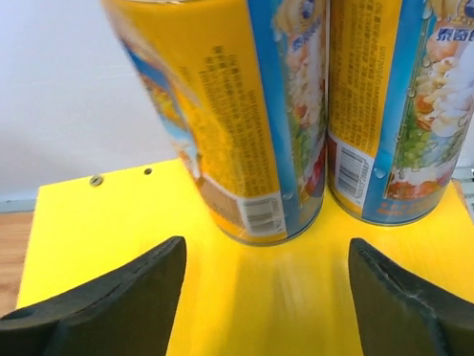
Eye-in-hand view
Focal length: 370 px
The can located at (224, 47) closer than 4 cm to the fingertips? nope
